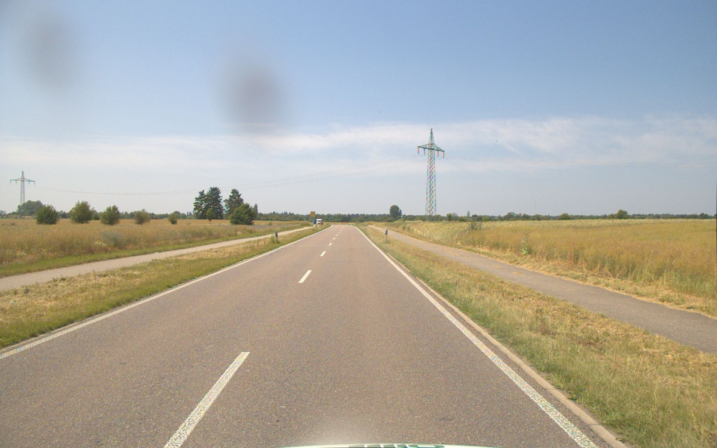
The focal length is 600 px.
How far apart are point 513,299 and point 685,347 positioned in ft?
14.9

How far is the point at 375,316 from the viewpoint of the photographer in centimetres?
976

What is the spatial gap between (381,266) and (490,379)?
14507 mm

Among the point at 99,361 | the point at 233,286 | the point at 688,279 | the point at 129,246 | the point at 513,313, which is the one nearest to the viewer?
the point at 99,361

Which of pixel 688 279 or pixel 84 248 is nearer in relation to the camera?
pixel 688 279

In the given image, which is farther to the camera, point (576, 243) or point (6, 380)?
point (576, 243)

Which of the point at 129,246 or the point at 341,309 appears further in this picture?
the point at 129,246

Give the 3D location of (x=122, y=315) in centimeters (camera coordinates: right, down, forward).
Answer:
(-397, 149, 988)

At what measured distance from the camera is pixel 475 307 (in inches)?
413

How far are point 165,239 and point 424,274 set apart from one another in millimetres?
27729

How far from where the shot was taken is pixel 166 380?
5.67 m

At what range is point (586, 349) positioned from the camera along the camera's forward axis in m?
6.91

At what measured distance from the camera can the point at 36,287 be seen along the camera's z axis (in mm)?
14863

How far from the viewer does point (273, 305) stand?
11.0 metres

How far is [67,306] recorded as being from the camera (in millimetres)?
10692

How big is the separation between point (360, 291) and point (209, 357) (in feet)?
21.3

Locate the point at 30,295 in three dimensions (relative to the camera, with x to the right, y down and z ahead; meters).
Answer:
(-7.49, 1.60, 13.51)

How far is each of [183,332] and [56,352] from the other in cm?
167

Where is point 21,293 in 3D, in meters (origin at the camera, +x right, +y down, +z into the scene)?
(-7.99, 1.62, 14.04)

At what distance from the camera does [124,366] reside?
6.33m

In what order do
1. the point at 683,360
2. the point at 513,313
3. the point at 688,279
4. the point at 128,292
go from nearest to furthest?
the point at 683,360
the point at 513,313
the point at 128,292
the point at 688,279

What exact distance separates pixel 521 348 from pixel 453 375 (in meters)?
1.66

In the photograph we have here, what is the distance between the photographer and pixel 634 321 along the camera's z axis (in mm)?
11175
